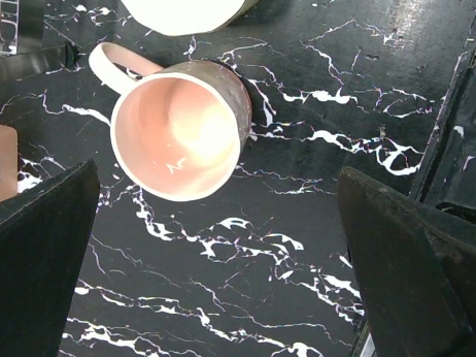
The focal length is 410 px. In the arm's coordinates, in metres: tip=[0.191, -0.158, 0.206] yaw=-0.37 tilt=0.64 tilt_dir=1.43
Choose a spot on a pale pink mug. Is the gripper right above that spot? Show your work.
Pale pink mug: at (180, 121)
Where the gripper would land: (258, 89)
Offset right in the image ≈ -0.066 m
Offset up in the image ≈ -0.029 m
Image right, in the arm's axes = (cos(yaw), sin(yaw)) = (cos(-0.37), sin(-0.37)) = (0.932, -0.362)
Image up, in the arm's axes = (-sin(yaw), cos(yaw)) = (0.362, 0.932)
Move = offset right × image right + offset up × image up = -0.066 × (0.932, -0.362) + (-0.029) × (0.362, 0.932) = (-0.072, -0.003) m
Target = tip + move = (0.191, -0.158) + (-0.072, -0.003) = (0.119, -0.161) m
Length of the move = √((-0.072)² + (-0.003)²) = 0.072 m
Lined up (within 0.02 m)? 0.072 ≥ 0.02, so no
